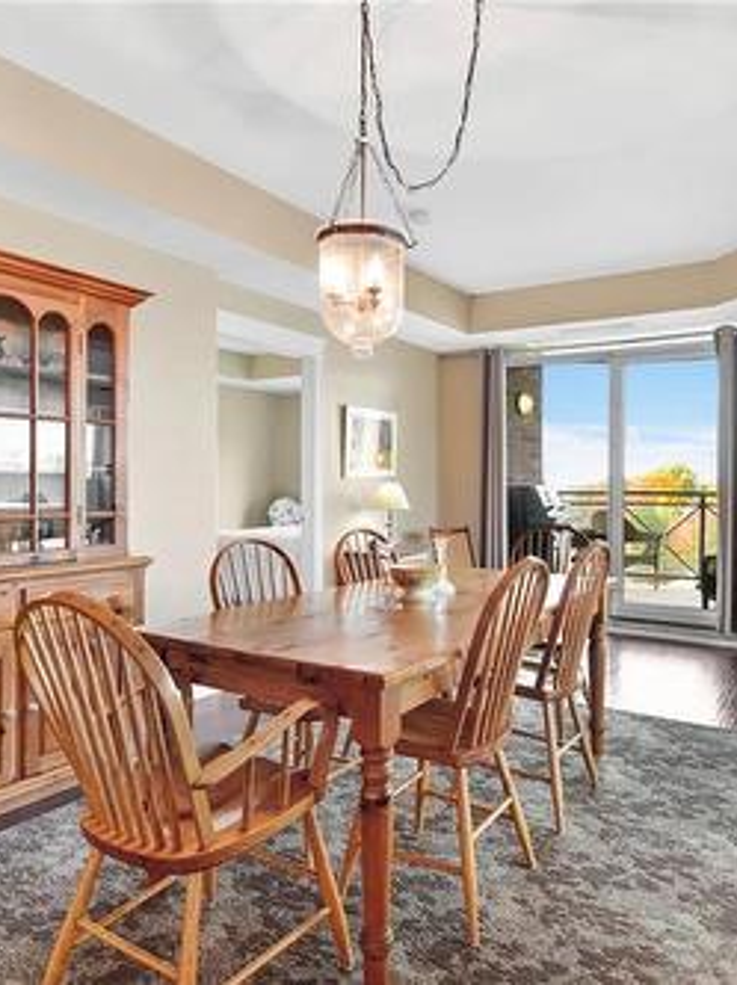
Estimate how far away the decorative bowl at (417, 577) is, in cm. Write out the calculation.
Endpoints: (390, 575), (439, 575)
True span ≈ 18.9 cm
Span in the image = 439 − 390 = 49 px
Focal length ≈ 730 px
Depth = focal length × true span / span in the image = 730 × 18.9 / 49 = 281.6 cm
